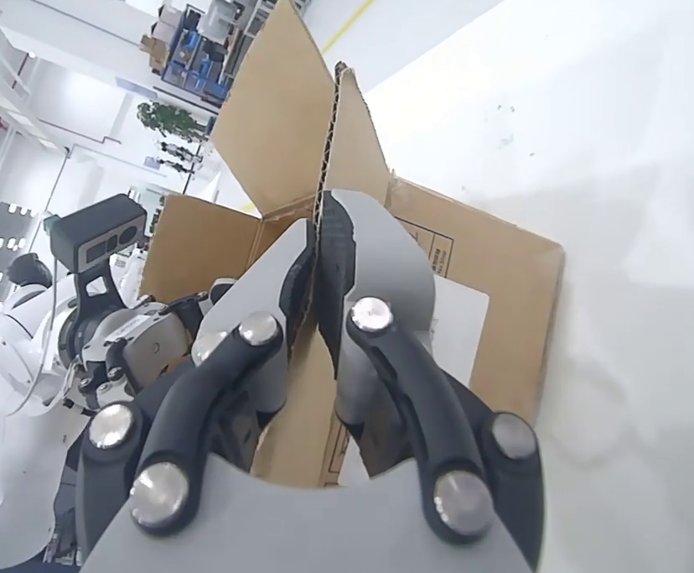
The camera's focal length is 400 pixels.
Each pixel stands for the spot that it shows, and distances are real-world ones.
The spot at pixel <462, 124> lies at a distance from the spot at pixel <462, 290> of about 0.28 m.
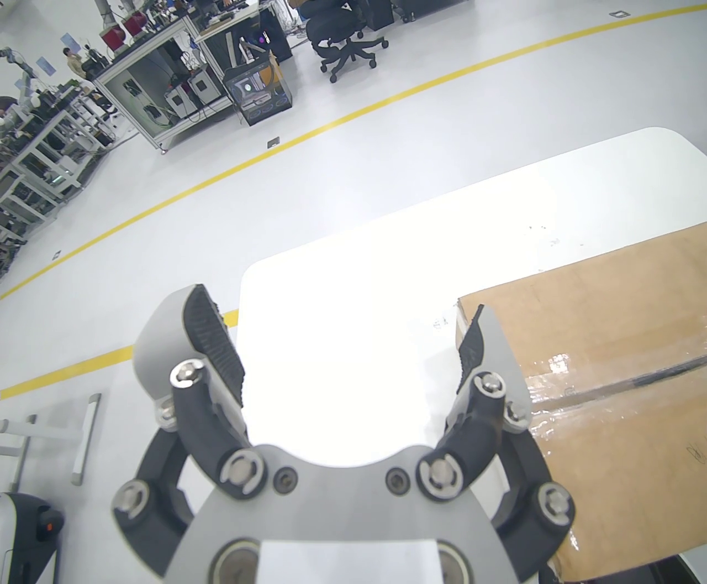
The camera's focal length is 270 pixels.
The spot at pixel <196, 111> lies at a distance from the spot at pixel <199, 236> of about 1.76 m.
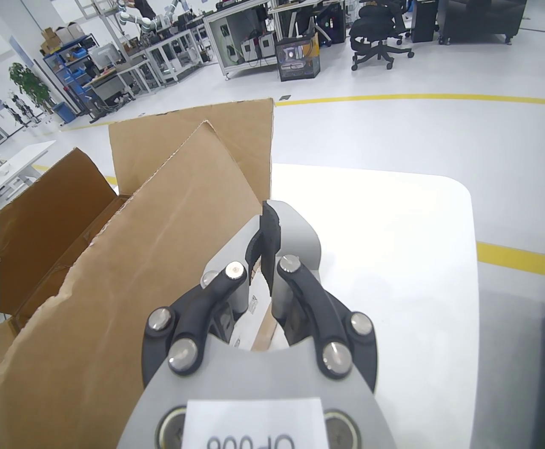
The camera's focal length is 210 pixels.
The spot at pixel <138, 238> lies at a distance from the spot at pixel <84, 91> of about 6.07 m.
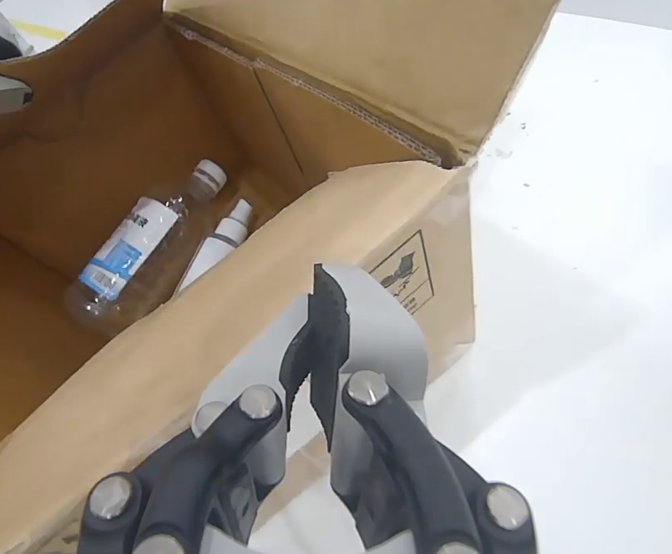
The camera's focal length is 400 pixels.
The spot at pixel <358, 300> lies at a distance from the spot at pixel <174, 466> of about 0.05 m.
